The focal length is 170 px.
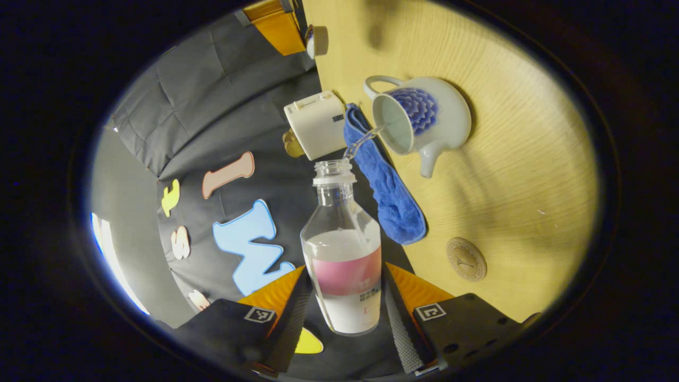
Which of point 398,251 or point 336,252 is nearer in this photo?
point 336,252

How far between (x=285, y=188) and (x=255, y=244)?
233mm

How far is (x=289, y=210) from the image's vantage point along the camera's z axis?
1.662 ft

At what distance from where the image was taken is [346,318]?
0.100 meters

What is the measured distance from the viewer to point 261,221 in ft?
1.618

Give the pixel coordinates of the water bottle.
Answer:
(344, 260)

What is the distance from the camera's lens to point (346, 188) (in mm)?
107

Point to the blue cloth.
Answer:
(390, 191)

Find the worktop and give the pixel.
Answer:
(519,175)

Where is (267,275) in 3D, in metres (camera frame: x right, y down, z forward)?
(-0.238, 0.303, 0.459)

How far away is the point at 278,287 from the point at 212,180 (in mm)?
617

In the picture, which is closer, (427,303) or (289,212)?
(427,303)

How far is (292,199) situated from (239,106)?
17.82 inches

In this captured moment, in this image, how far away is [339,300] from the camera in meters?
0.098

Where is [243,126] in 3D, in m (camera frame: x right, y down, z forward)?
(-0.350, -0.277, 0.497)

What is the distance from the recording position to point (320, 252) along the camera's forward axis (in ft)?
0.322

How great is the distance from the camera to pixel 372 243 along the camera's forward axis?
10.2 cm

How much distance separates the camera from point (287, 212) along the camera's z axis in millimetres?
505

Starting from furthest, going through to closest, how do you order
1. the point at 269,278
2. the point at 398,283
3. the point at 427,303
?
1. the point at 269,278
2. the point at 398,283
3. the point at 427,303

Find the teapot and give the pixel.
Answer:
(424, 122)
